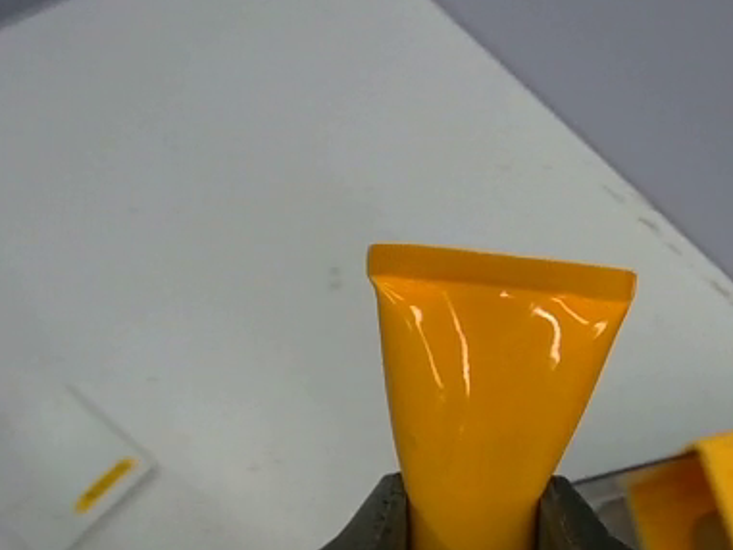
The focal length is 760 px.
Operator: does moving the orange tube to the white square mean bringing it closer to the camera or farther from the camera?
Robot: farther
Operator: Judging by the photo, is the white square left of the gripper fingertips or right of them?
Robot: left
Operator: To bring the orange tube over to the white square, does the robot need to move it down or up in the image?
Robot: down
Operator: Quick one: in the image, is the white square right of the orange tube or left of it?
Robot: left
